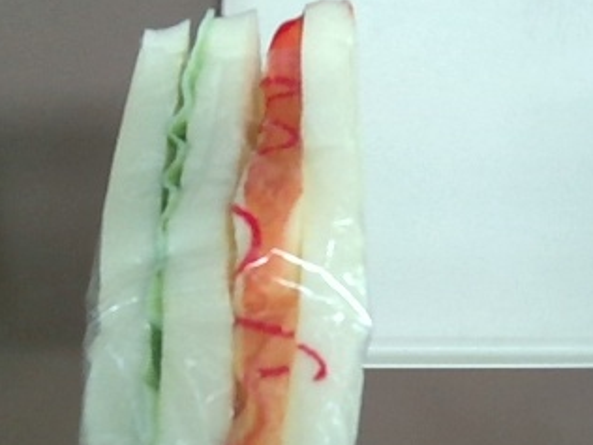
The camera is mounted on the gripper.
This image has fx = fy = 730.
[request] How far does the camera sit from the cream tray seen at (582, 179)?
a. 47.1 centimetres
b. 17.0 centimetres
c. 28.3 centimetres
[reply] a. 47.1 centimetres
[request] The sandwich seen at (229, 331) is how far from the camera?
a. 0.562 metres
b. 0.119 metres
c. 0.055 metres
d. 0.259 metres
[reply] b. 0.119 metres
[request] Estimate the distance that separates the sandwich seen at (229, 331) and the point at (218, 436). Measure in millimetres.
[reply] 17 millimetres
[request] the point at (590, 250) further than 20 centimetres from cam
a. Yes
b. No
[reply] a. Yes
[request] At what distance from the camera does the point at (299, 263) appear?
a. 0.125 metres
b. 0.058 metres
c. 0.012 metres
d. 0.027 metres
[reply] a. 0.125 metres
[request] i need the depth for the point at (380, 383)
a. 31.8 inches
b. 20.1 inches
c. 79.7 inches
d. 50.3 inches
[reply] b. 20.1 inches
